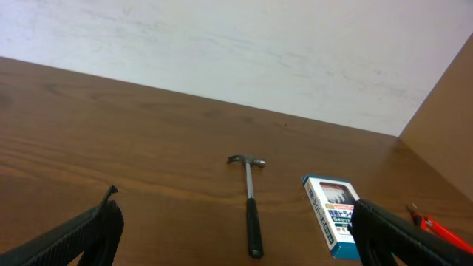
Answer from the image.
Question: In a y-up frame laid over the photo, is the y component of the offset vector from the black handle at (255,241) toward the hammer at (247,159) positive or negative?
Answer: Positive.

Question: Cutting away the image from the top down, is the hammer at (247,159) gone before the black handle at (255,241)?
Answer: Yes.

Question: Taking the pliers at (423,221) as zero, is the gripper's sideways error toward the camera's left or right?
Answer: Left.

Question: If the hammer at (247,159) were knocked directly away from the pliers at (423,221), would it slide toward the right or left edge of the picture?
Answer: Left.

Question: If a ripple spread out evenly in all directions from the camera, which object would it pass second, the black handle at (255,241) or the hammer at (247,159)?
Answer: The hammer.

